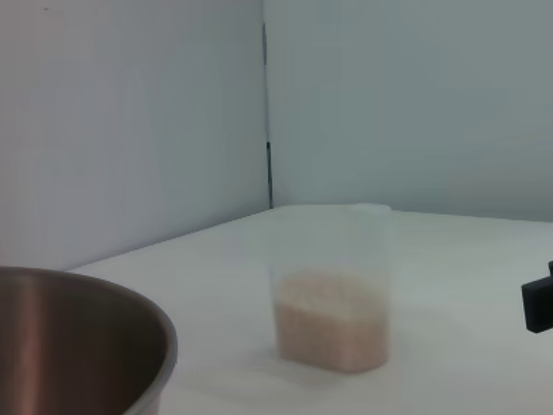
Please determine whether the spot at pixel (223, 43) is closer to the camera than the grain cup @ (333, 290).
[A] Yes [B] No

B

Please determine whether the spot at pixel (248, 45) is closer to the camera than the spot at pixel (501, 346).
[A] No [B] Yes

A

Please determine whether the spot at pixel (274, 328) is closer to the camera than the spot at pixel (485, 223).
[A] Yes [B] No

A

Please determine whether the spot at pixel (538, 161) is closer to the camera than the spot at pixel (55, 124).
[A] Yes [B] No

B

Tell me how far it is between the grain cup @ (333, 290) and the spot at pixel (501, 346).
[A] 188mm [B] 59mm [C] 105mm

C

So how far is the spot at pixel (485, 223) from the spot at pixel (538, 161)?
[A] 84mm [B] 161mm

A

